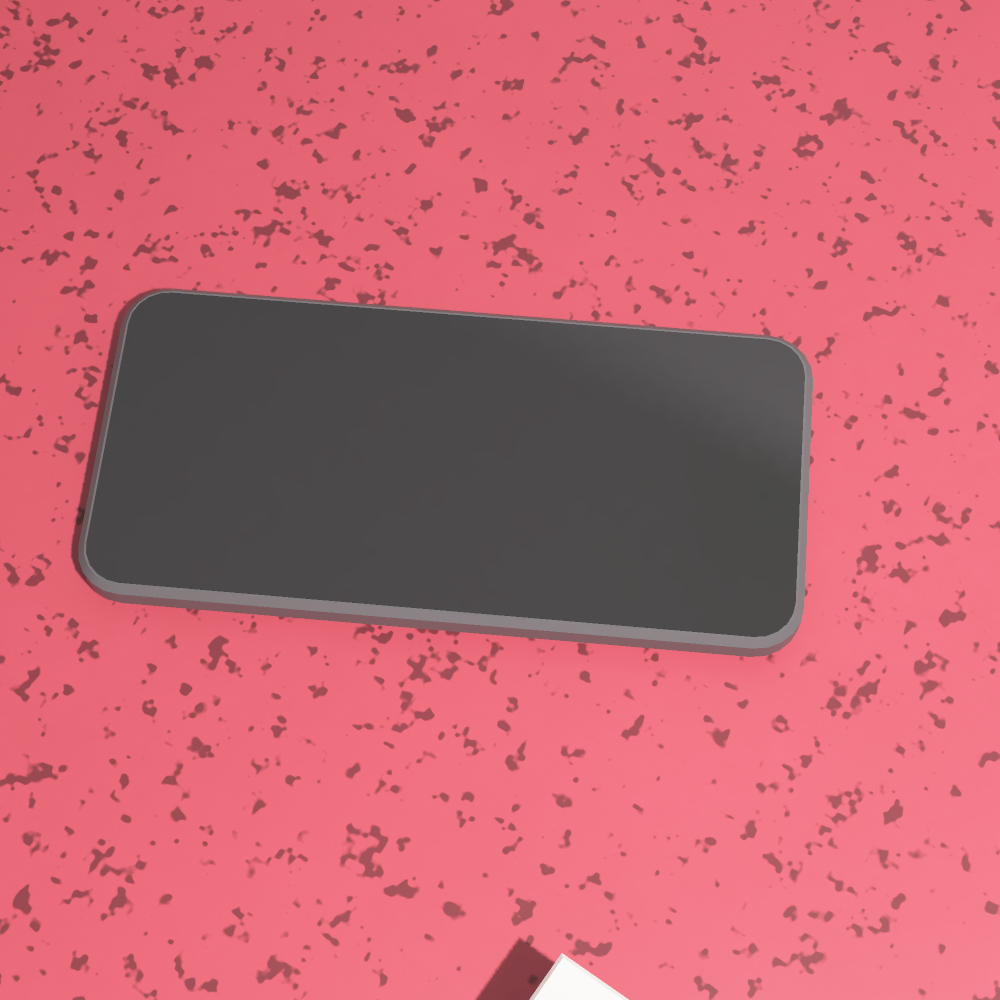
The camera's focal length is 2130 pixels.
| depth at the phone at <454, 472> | 457 millimeters |
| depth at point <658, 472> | 456 millimeters |
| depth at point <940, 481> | 464 millimeters |
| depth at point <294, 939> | 423 millimeters |
